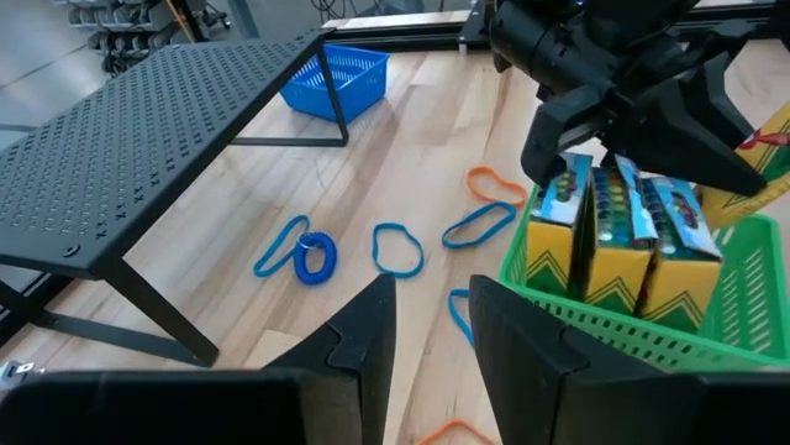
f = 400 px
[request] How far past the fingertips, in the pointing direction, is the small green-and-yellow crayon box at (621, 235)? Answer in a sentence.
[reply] In the pointing direction, the distance still to close between the jaws and the small green-and-yellow crayon box at (621, 235) is 85 millimeters.
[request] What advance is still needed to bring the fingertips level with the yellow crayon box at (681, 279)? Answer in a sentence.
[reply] In the gripper's forward direction, the gap from the tips to the yellow crayon box at (681, 279) measures 66 millimeters.
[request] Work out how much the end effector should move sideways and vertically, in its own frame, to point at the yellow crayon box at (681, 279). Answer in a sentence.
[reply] The sideways and vertical offset from the gripper's axis to the yellow crayon box at (681, 279) is 120 millimeters right and 30 millimeters down.
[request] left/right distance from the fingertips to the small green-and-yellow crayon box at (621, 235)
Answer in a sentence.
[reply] The lateral shift required before the jaws line up with the small green-and-yellow crayon box at (621, 235) is 99 millimeters right.
